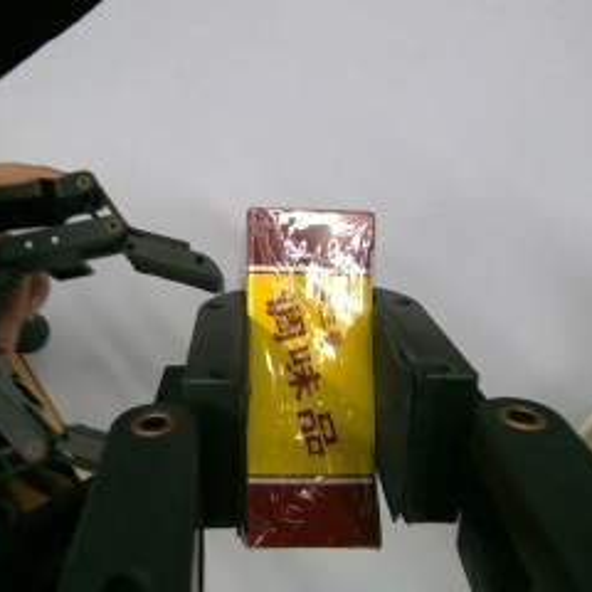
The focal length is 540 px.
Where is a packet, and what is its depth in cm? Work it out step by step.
Location: (312, 504)
Opposite edges: (310, 210), (310, 546)
Span in the image = 546 - 210 = 336 px
Real span ≈ 6.0 cm
Depth = focal length · real span / span in the image = 540 · 6.0 / 336 = 9.6 cm
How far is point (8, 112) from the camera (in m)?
0.495
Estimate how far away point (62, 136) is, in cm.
46.4
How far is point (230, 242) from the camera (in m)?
0.376
